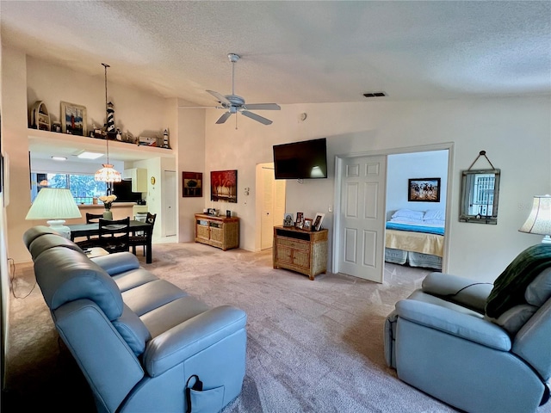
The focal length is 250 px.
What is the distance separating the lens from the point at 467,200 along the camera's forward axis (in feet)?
10.2

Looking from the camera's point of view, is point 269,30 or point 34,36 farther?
point 34,36

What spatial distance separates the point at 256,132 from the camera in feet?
18.1

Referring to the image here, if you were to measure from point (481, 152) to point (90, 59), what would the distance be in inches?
240

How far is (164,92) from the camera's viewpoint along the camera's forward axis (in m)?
6.12

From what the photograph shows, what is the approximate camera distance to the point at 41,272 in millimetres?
1289

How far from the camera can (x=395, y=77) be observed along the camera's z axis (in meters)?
2.63

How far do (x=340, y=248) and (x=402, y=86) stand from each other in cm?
259

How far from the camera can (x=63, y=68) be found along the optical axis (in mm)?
5105

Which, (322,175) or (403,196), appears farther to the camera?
(403,196)

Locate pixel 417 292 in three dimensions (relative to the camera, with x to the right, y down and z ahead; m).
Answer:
(1.33, 0.80, 2.37)

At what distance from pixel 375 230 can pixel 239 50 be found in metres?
3.09

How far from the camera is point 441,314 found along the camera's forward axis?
1.67m

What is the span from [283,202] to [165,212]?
3.24 metres

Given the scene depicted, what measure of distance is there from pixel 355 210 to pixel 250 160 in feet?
8.82

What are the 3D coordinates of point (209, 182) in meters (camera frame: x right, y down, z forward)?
(-1.79, -0.64, 6.87)

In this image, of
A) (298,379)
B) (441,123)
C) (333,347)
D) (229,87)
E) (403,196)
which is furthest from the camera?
(403,196)

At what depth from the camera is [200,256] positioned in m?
5.29

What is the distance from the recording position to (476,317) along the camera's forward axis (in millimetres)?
1787

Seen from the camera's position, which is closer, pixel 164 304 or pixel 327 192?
pixel 164 304

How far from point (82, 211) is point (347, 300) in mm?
6996

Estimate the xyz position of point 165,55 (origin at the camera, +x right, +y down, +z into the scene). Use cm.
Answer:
(-133, -184, 308)

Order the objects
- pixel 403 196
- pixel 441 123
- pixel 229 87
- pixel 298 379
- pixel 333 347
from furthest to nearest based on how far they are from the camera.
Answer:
pixel 403 196, pixel 229 87, pixel 441 123, pixel 333 347, pixel 298 379
